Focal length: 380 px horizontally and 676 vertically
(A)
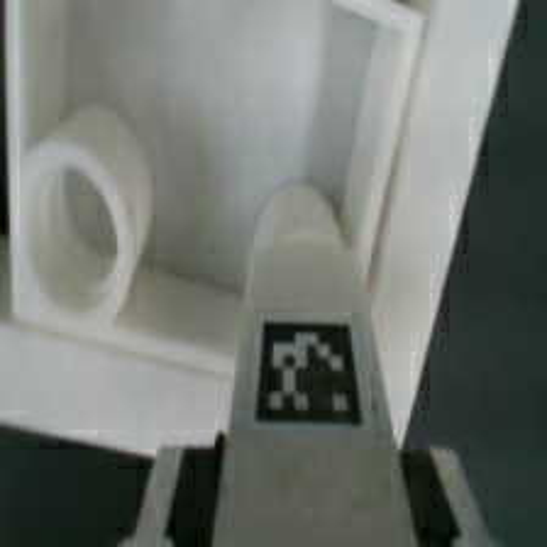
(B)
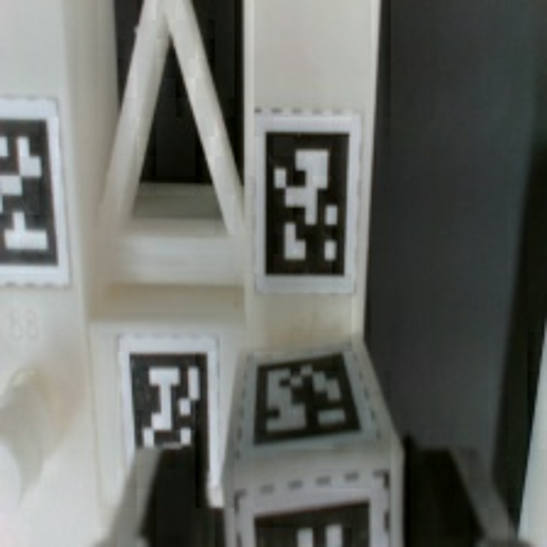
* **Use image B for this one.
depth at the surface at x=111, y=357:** 4.1 in
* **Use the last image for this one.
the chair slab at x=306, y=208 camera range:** 3.8 in
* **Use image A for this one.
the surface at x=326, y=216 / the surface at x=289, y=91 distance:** 1.0 in
